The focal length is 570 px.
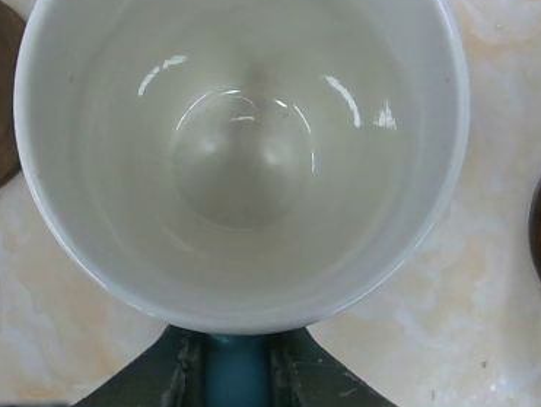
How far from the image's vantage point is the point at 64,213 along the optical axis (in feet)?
0.316

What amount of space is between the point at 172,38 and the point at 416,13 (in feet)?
0.158

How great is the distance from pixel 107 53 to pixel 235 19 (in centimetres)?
2.9

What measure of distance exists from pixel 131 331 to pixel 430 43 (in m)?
0.160

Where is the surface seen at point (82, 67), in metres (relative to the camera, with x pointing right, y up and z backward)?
(-0.035, 0.025, -0.104)

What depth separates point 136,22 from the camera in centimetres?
11.1

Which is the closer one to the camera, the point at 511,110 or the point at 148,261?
the point at 148,261

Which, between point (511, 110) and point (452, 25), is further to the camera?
point (511, 110)

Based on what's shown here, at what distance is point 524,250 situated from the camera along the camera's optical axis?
227mm

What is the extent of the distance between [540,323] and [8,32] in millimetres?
239

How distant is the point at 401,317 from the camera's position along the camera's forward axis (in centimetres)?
22.2

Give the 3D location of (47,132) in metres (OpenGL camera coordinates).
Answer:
(-0.039, 0.012, -0.098)

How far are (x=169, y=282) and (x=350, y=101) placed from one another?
5.5cm

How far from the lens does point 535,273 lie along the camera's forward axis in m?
0.226

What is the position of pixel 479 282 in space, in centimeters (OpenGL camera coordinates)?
(8.1, -3.1, -22.5)

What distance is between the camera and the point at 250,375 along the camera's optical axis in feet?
0.349

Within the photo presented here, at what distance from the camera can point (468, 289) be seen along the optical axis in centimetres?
22.5

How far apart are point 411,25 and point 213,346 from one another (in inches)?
2.80

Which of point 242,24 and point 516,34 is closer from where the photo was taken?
point 242,24

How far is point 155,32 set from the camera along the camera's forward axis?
0.378 feet

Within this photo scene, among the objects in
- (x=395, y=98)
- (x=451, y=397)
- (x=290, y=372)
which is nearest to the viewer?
(x=290, y=372)

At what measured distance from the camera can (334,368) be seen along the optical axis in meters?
0.096

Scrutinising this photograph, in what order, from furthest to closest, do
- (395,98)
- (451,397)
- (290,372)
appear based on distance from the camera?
(451,397) → (395,98) → (290,372)
